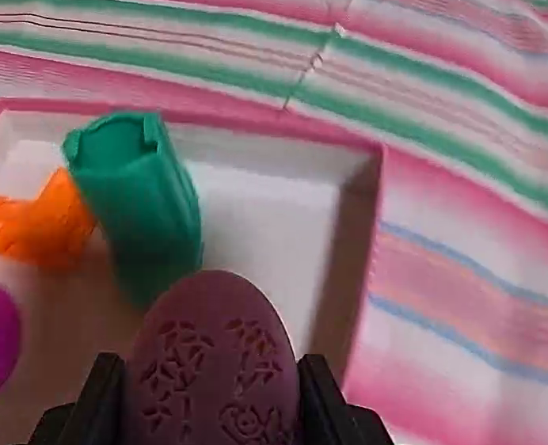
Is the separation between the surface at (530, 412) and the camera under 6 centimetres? no
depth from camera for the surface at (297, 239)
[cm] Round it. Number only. 19
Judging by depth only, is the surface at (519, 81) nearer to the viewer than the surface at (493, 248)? no
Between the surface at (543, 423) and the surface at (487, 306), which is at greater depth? surface at (487, 306)
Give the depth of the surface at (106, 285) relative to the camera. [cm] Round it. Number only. 18
